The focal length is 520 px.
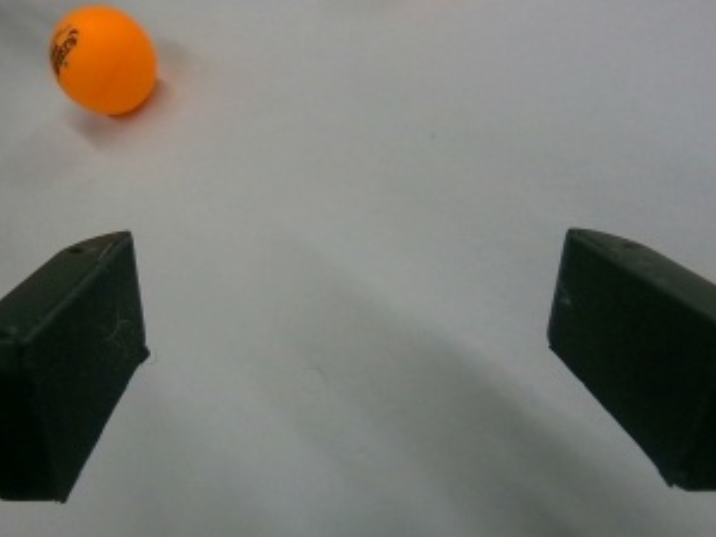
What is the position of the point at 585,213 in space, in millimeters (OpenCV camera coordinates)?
(63, -15, 151)

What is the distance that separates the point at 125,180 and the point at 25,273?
0.05 m

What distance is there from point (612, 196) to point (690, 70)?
0.06 metres

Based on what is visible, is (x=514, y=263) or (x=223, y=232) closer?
(x=514, y=263)

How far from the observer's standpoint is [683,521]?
0.11 meters

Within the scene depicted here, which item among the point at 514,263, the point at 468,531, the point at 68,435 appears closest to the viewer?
the point at 68,435

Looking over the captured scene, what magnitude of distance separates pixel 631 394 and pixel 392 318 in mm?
70

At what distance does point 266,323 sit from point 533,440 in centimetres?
7.6

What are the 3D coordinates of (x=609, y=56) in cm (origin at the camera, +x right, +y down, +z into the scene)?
(8.3, -7.1, 18.0)

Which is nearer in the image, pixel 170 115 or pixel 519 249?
pixel 519 249

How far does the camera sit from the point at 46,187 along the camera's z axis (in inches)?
7.68

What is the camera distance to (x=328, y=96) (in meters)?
0.19

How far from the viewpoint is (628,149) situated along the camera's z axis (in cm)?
16.0

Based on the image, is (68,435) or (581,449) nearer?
(68,435)

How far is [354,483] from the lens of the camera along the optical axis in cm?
12.4

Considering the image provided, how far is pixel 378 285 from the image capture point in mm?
150

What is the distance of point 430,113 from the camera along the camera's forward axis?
180mm

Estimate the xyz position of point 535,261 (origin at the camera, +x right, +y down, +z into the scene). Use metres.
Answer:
(0.048, -0.002, 0.146)

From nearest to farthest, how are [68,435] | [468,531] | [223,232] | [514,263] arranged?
[68,435]
[468,531]
[514,263]
[223,232]

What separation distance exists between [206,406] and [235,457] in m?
0.02

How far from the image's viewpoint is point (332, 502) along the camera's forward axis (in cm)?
12.2

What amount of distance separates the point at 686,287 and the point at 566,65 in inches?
5.05

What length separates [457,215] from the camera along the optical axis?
0.16m
